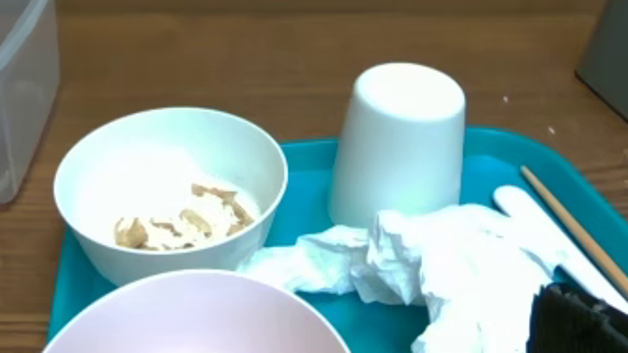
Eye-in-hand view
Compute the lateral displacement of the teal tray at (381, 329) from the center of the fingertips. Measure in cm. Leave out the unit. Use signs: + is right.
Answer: 6.5
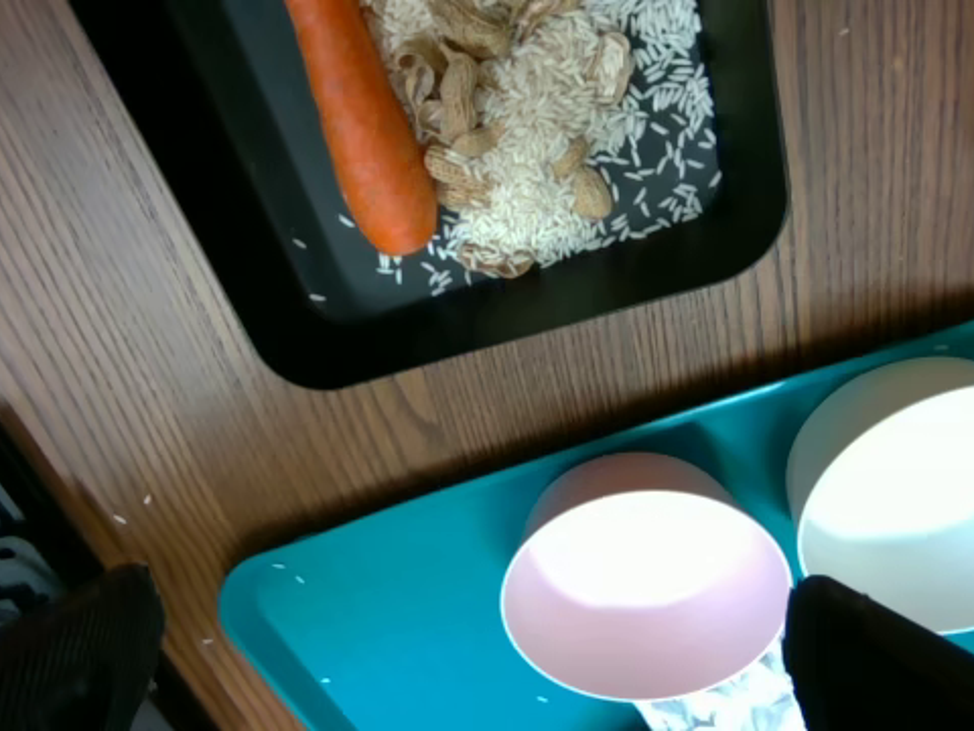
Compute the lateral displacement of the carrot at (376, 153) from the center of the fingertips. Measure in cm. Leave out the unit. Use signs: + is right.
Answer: -3.2
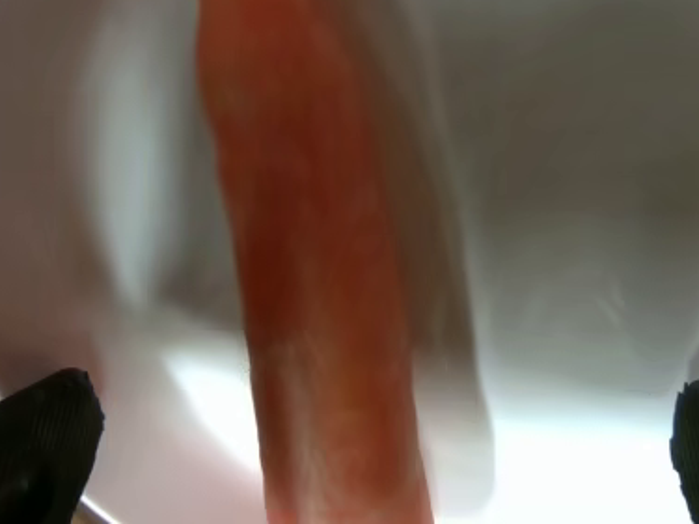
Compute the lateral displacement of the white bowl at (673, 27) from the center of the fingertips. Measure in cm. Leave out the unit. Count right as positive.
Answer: 3.4
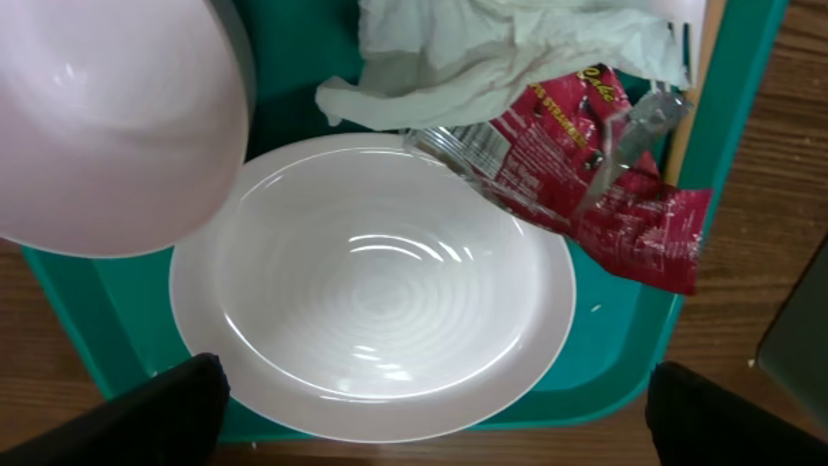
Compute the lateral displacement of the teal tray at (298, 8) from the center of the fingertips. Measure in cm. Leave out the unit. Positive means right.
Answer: -5.0
